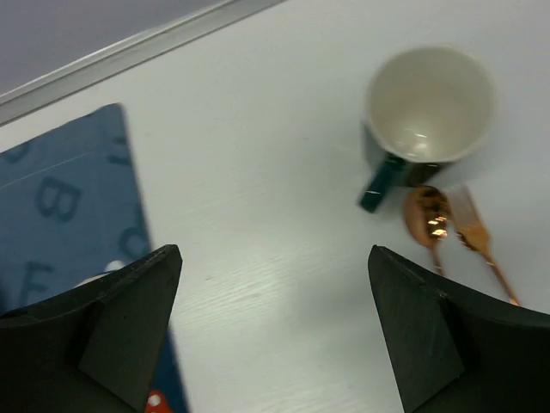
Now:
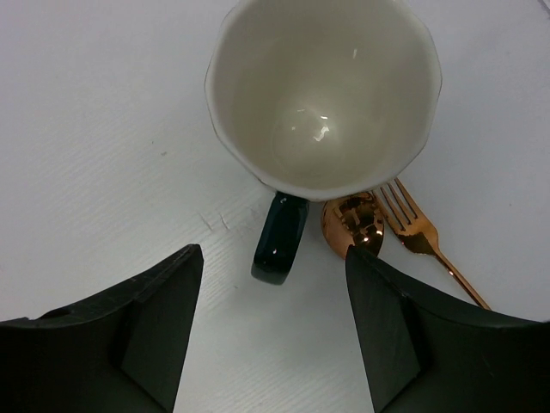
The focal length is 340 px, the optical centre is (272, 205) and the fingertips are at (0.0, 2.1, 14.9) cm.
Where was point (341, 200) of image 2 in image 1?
[423, 191]
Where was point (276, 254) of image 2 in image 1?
[374, 193]
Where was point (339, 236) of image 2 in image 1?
[414, 217]
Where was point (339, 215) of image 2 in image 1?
[418, 201]
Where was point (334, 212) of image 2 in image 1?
[416, 198]
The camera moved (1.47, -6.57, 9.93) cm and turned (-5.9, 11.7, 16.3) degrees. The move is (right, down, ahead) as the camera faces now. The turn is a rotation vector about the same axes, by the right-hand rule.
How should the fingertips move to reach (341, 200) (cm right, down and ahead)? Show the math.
Match in image 1: (423, 191)
Lens distortion: small
Corrected for the turn = (423, 191) rotated by (5.9, -11.7, -16.3) degrees = (334, 128)
Shift in y = 128 - 200 = -72 px
Pixels from centre = 128 - 205 = -77 px
Depth = (focal length * move down - pixels from centre * move ahead) / shift = (340 * (-6.57) - (-77) * 9.93) / (-72) = (-2233.8 - (-764.61)) / (-72) = -1469.19 / (-72) = 20.4 cm
Right of the camera = (x - centre x) * depth / focal length = (341 - 272) * 20.4 / 340 = 4.1 cm
Down from the camera = (y - centre y) * depth / focal length = (200 - 205) * 20.4 / 340 = -0.3 cm
From the fingertips = (right, down, depth) - fingertips = (4.1, -0.3, 20.4) - (0.0, 2.1, 14.9) = (4.1, -2.4, 5.5) cm
Would the fingertips close on that exact spot? no
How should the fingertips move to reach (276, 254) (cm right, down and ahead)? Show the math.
Match in image 1: (374, 193)
Lens distortion: small
Corrected for the turn = (374, 193) rotated by (5.9, -11.7, -16.3) degrees = (291, 141)
Shift in y = 141 - 254 = -113 px
Pixels from centre = 141 - 205 = -64 px
Depth = (focal length * move down - pixels from centre * move ahead) / shift = (340 * (-6.57) - (-64) * 9.93) / (-113) = (-2233.8 - (-635.52)) / (-113) = -1598.28 / (-113) = 14.1 cm
Right of the camera = (x - centre x) * depth / focal length = (276 - 272) * 14.1 / 340 = 0.2 cm
Down from the camera = (y - centre y) * depth / focal length = (254 - 205) * 14.1 / 340 = 2.0 cm
From the fingertips = (right, down, depth) - fingertips = (0.2, 2.0, 14.1) - (0.0, 2.1, 14.9) = (0.2, -0.1, -0.8) cm
Would the fingertips close on that exact spot? yes
